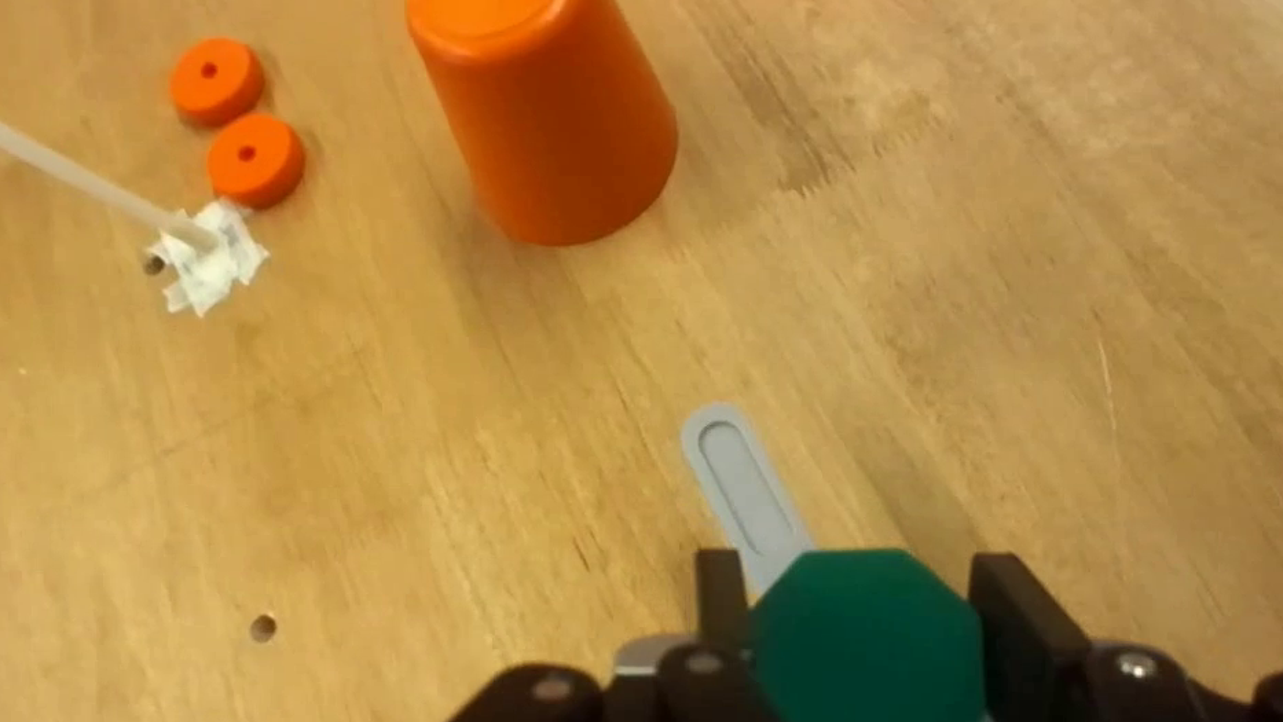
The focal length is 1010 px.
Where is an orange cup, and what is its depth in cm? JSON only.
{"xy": [549, 91], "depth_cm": 29.7}
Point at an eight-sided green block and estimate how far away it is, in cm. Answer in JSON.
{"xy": [867, 630], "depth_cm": 15.8}
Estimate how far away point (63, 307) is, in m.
0.397
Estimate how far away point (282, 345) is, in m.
0.371
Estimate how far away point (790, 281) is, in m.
0.336
